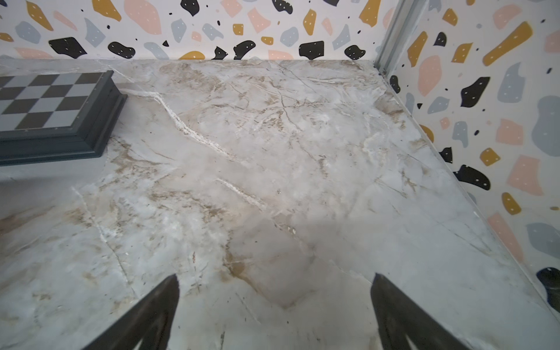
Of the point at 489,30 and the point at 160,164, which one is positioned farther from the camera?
the point at 489,30

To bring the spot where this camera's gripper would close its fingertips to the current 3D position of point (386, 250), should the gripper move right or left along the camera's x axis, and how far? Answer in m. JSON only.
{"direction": "right", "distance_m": 0.110}

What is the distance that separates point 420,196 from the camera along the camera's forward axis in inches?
9.17

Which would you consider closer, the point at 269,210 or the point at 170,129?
the point at 269,210

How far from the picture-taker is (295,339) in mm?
153

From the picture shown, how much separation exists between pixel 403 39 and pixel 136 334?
0.550 meters

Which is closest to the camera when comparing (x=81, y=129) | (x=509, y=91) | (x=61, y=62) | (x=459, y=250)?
(x=459, y=250)

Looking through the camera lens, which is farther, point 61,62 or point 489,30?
point 61,62

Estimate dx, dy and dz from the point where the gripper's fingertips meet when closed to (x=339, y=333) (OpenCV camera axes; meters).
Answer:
(0.052, 0.069, 0.061)

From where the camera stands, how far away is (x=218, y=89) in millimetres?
337

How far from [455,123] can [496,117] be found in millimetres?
53

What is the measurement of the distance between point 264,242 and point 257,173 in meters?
0.080

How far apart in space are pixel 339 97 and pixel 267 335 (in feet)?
1.072

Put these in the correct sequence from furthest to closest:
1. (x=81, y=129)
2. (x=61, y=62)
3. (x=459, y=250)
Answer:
(x=61, y=62), (x=81, y=129), (x=459, y=250)

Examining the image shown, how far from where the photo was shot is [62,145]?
227 millimetres

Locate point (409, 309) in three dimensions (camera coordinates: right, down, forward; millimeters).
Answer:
(48, 46, 70)

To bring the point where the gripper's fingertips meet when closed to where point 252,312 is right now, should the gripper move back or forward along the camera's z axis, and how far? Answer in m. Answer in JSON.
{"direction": "forward", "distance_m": 0.067}

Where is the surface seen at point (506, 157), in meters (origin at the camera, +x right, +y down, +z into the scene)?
(0.301, -0.019, 0.256)

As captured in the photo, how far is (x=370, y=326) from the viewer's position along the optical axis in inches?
6.28

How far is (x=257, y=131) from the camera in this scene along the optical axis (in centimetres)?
28.3

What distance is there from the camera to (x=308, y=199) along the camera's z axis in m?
0.223

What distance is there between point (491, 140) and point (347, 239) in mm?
259

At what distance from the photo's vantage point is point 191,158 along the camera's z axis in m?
0.250

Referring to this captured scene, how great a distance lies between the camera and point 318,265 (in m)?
0.184

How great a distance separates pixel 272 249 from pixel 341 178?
117 mm

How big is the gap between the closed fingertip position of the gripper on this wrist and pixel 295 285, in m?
0.092

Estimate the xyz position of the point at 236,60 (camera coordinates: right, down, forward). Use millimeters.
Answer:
(-80, -212, 397)
